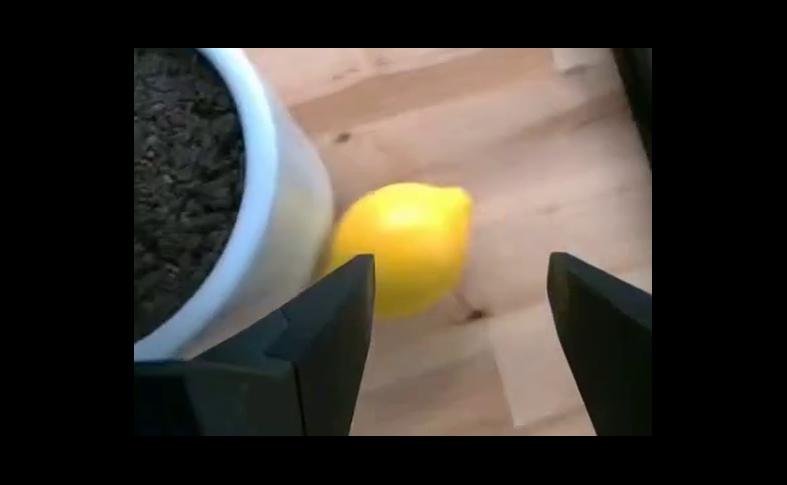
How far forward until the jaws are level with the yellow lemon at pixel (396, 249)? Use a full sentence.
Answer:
The forward offset of the yellow lemon at pixel (396, 249) from the gripper's fingertips along the approach axis is 2.5 cm.
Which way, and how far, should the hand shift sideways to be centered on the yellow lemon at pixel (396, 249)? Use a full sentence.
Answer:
I need to move sideways to line up with the yellow lemon at pixel (396, 249), and the move is 2.0 cm to the left.
